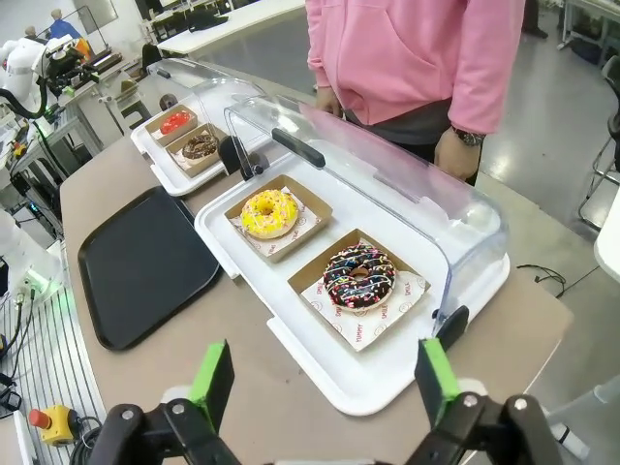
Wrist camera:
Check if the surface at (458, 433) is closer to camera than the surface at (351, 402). Yes
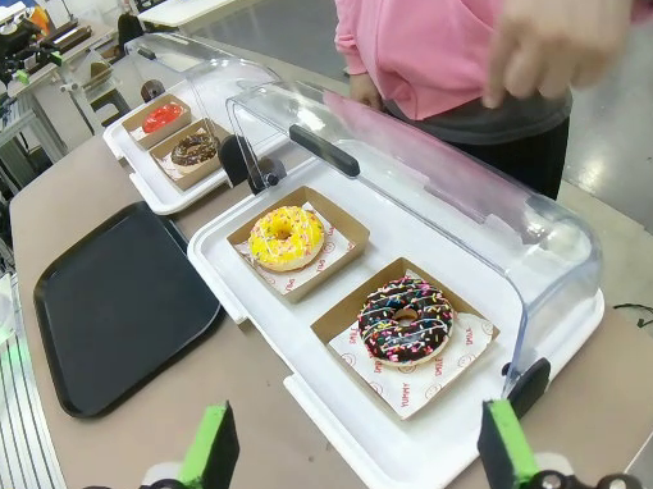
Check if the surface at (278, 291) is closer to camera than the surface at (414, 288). No
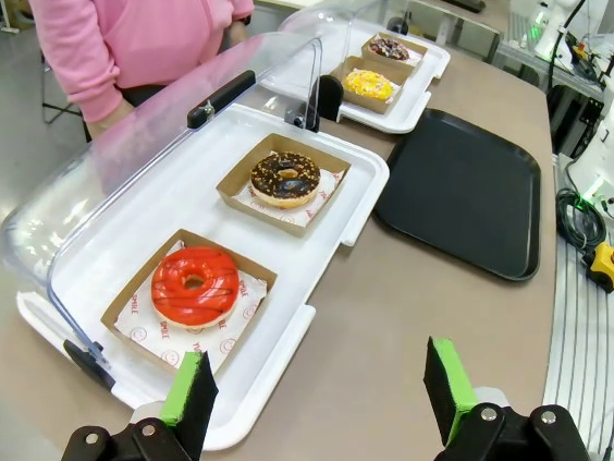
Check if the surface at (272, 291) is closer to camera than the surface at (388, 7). Yes
